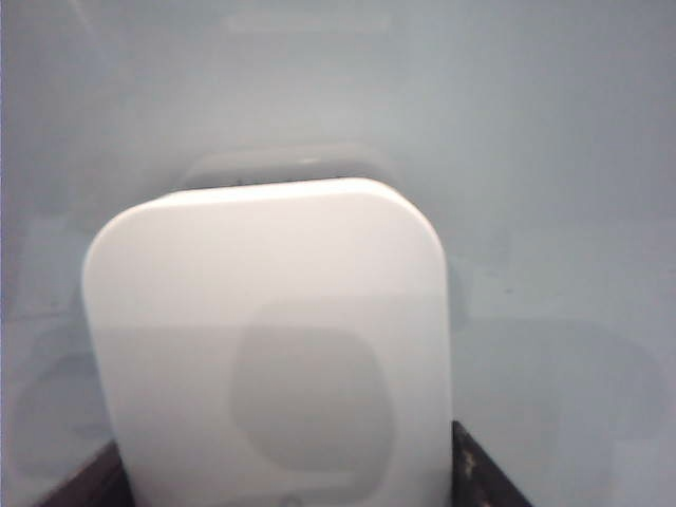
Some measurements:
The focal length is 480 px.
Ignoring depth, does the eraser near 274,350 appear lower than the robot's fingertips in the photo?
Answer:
No.
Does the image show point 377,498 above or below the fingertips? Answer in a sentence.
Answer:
Point 377,498 appears below the fingertips in the image.
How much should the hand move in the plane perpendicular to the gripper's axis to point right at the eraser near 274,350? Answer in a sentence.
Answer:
Translate 0cm left and 3cm up.
